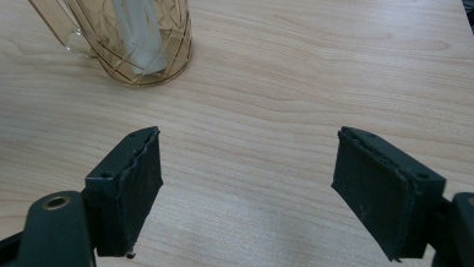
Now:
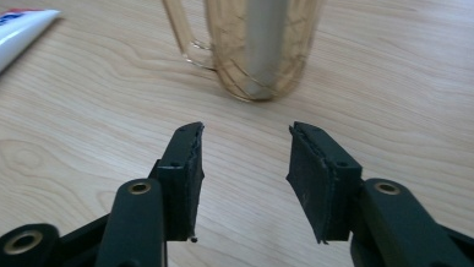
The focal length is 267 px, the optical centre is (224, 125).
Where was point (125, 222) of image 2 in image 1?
on the gripper
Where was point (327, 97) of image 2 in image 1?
[218, 75]
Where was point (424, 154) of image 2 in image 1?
[307, 121]
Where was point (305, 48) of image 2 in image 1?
[181, 24]
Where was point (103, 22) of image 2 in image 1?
out of view
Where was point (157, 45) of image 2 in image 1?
[44, 40]
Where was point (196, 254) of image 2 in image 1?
hidden
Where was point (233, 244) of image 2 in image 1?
hidden
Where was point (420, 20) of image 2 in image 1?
out of view
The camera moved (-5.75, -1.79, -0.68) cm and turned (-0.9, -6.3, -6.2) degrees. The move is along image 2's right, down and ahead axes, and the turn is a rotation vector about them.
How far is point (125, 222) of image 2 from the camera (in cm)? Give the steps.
In image 1: it moves with the camera, so can't triangulate
Depth by eye ~ 5.7 cm
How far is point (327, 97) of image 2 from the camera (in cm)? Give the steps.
In image 1: (218, 75)
Lens distortion: small
Corrected for the turn = (218, 75) rotated by (0.9, 6.3, 6.2) degrees = (253, 72)
Parallax in x = 253 - 327 = -74 px
Pixels from centre = 253 - 224 = 29 px
Depth = (focal length * move right - pixels from centre * move ahead) / parallax = (267 * (-5.75) - 29 * (-0.68)) / (-74) = (-1535.25 - (-19.72)) / (-74) = -1515.53 / (-74) = 20.5 cm
